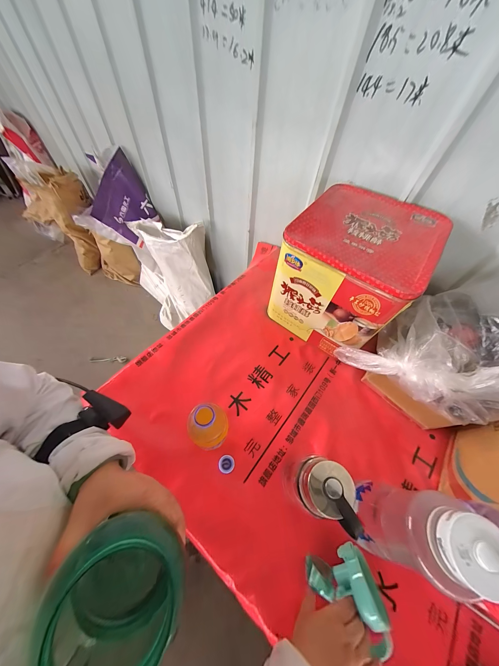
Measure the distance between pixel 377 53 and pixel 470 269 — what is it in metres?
0.478

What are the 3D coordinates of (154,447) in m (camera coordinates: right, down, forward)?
(-0.197, 0.237, 0.449)

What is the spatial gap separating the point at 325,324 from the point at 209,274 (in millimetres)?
880

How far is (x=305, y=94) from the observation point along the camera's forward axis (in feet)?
1.476

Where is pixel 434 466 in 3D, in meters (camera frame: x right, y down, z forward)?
(0.403, 0.291, 0.473)

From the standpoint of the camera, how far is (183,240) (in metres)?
1.027

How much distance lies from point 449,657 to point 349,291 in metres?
0.601

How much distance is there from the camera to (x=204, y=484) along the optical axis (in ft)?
1.384

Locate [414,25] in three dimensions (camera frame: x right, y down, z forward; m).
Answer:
(0.263, -0.489, 0.346)

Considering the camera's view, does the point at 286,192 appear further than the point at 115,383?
Yes

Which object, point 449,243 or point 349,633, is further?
point 449,243

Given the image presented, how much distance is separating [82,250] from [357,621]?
244.0cm

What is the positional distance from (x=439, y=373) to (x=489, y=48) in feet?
1.601

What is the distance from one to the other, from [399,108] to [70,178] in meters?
1.867

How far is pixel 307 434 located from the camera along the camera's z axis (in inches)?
19.27

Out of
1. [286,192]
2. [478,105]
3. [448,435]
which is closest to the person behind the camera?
[478,105]

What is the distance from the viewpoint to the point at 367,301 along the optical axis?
40.0 cm

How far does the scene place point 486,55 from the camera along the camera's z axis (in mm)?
321

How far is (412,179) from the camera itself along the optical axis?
1.534ft

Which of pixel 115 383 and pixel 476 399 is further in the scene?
pixel 115 383

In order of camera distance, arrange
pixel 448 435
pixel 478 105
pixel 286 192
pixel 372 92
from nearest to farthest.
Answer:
pixel 478 105
pixel 372 92
pixel 448 435
pixel 286 192

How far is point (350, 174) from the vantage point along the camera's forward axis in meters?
0.533

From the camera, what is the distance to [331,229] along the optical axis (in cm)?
43.4
